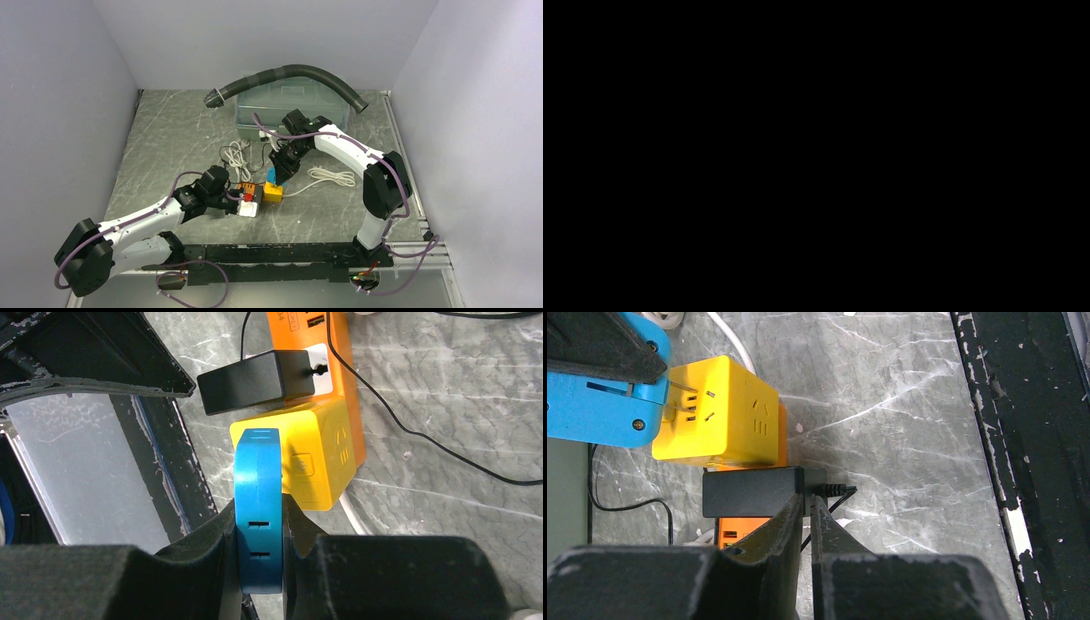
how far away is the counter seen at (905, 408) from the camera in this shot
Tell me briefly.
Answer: It's 212 mm away.
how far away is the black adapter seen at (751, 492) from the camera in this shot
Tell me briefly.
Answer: It's 165 mm away.
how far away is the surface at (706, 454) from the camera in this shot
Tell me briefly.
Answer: It's 157 mm away.
